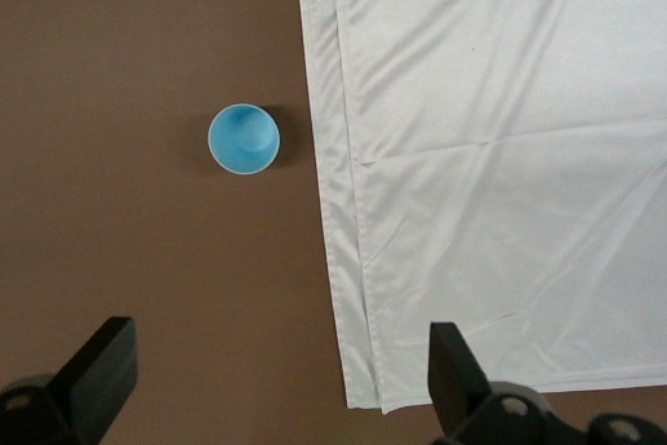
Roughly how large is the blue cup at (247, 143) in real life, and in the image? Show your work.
Real span ≈ 8.2 cm
Endpoints: (218, 114), (268, 164)
Apparent span = √((268 - 218)² + (164 - 114)²) = 71 px
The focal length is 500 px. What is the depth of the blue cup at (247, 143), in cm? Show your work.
Depth = focal length · real span / apparent span = 500 · 8.2 / 71 = 57.7 cm
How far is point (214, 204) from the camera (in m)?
0.63
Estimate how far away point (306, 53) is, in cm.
60.2
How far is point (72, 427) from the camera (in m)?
0.11
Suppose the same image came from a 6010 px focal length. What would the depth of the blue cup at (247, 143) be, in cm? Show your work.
Depth = focal length · real span / apparent span = 6010 · 8.2 / 71 = 694.1 cm
